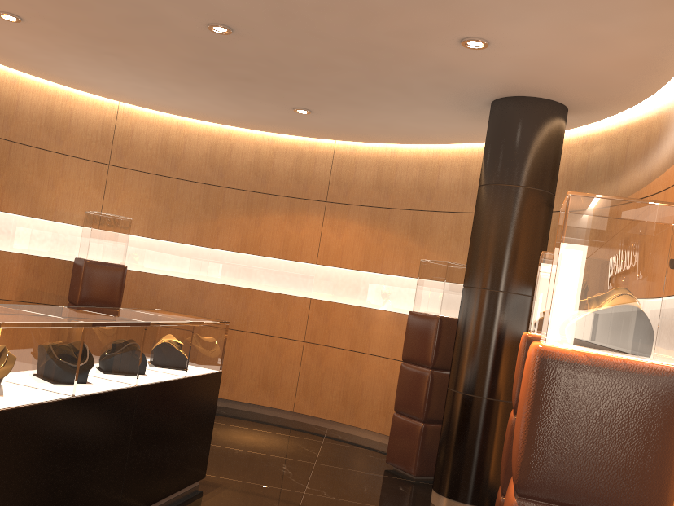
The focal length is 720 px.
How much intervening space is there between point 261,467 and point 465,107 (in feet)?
11.6

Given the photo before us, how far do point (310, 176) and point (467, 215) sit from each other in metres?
2.01

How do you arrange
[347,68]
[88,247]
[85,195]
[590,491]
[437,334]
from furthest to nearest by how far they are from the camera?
1. [85,195]
2. [88,247]
3. [437,334]
4. [347,68]
5. [590,491]

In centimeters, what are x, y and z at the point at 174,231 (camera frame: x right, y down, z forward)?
(-192, -25, 849)

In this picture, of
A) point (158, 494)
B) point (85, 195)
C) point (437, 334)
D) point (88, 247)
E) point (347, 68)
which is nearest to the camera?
point (158, 494)

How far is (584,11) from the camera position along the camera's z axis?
4.08 metres

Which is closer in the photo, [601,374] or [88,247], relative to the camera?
[601,374]

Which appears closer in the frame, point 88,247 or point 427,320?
point 427,320

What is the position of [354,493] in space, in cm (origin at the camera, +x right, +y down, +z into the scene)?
(14, 192, 572)

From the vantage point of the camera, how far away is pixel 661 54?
178 inches

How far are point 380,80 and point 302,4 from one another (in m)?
1.45

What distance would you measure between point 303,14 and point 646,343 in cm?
329

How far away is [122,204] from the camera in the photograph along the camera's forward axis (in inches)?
326

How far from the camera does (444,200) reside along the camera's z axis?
784 centimetres

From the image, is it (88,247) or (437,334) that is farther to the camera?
(88,247)

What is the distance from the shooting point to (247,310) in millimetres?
8562

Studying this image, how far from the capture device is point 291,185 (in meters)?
8.62

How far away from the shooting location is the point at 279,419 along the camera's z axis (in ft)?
27.4

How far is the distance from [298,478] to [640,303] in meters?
4.18

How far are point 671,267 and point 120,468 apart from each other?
10.2ft

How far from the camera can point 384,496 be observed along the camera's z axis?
577cm

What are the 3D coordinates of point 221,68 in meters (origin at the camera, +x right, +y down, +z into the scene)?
(-1.00, -1.59, 6.22)

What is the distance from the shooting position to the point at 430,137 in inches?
299
